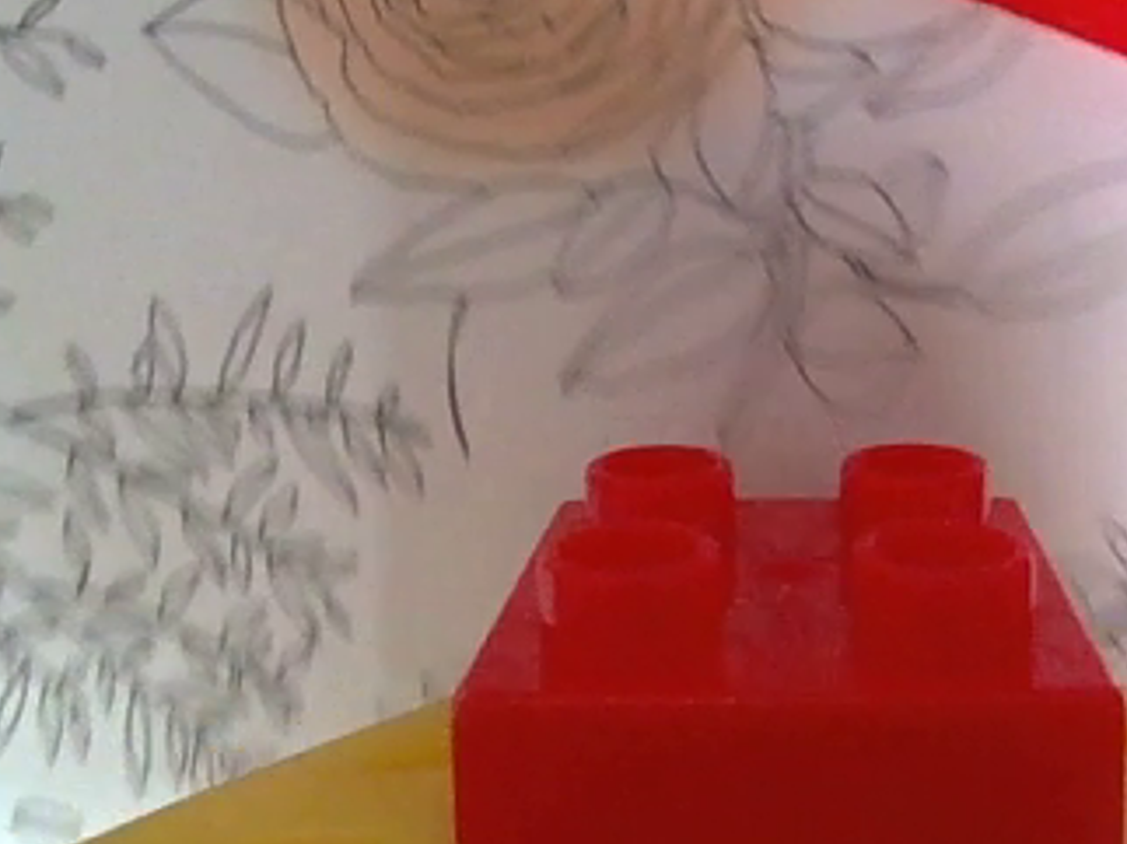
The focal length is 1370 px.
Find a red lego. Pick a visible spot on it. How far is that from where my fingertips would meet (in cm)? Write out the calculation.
Where the fingertips would meet: at (787, 750), depth ~ 9.4 cm
Red lego: at (792, 747), depth ~ 6.0 cm
Ahead = object depth - fingertip depth = 6.0 - 9.4 = -3.4 cm
Right of the fingertips ~ 0.0 cm
Down from the fingertips ~ -1.3 cm
Total distance = sqrt(ahead**2 + right**2 + down**2) = sqrt((-3.4)**2 + 0.0**2 + (-1.3)**2) = 3.6 cm
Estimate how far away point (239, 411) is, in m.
0.106
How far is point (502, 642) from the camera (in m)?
0.068
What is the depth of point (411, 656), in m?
0.107
